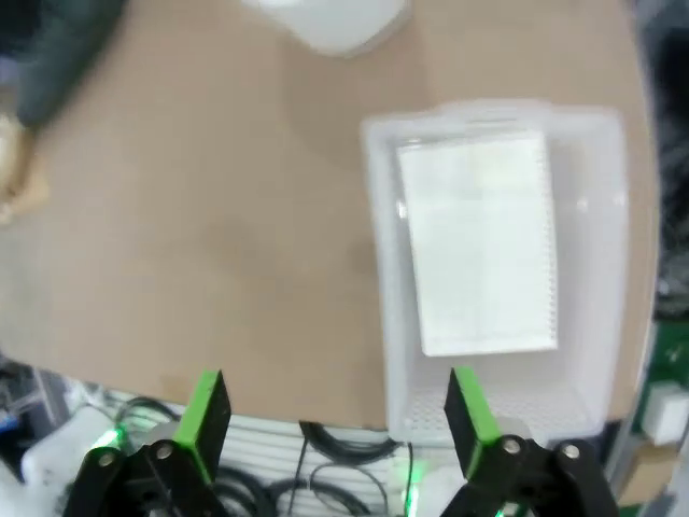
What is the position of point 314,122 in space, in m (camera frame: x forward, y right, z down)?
(0.378, -0.030, -0.149)

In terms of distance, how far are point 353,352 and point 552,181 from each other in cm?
27.5

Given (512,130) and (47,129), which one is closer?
(512,130)

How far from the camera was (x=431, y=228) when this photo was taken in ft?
1.22

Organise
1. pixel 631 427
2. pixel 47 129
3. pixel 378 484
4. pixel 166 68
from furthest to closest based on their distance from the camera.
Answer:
pixel 631 427 > pixel 378 484 > pixel 47 129 > pixel 166 68

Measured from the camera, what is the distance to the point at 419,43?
0.34 meters

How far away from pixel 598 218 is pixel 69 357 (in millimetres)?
787

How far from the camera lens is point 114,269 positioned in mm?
484

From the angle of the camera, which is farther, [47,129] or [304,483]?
[304,483]

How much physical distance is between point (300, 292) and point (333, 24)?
0.890 feet

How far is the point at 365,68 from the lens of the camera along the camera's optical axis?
1.161 feet

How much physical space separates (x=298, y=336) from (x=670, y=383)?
1.35 metres

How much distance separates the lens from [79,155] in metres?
0.46

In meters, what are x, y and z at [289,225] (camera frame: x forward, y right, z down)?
(0.409, -0.059, -0.046)

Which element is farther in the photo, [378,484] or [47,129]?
[378,484]

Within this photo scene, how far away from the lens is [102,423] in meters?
0.74

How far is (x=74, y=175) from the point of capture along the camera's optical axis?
0.47 m

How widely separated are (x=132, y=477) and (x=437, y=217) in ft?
1.11

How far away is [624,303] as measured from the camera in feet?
1.11

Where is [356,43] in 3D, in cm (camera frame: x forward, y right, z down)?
(33.1, 1.1, -21.6)

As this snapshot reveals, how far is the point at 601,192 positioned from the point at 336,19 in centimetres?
26.7

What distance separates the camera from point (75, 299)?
1.707 feet

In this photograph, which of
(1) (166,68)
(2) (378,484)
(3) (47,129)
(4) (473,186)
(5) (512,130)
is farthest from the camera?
(2) (378,484)
